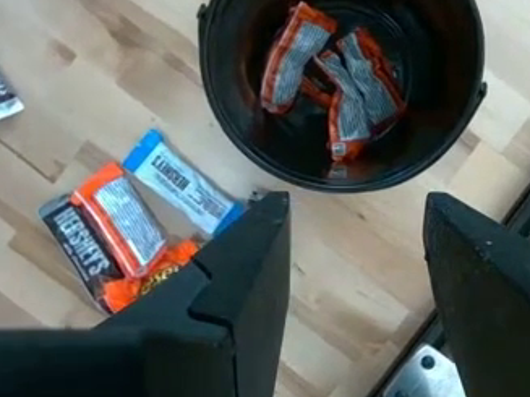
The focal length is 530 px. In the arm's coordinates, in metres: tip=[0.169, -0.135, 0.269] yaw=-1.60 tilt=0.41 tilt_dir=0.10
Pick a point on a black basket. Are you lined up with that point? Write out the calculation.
Black basket: pixel (219, 39)
Where the gripper would land: (362, 183)
Offset right in the image ~ -0.078 m
Offset up in the image ~ 0.079 m
Image right, in the arm's axes = (cos(yaw), sin(yaw)) = (cos(-1.60), sin(-1.60)) = (-0.029, -1.000)
Image up, in the arm's axes = (-sin(yaw), cos(yaw)) = (1.000, -0.029)
Move = offset right * image right + offset up * image up = -0.078 * (-0.029, -1.000) + 0.079 * (1.000, -0.029) = (0.081, 0.076) m
Goal = tip + move = (0.169, -0.135) + (0.081, 0.076) = (0.250, -0.059) m
Distance to move = sqrt(0.081**2 + 0.076**2) = 0.111 m
Lined up (within 0.02 m)? 0.111 >= 0.02, so no
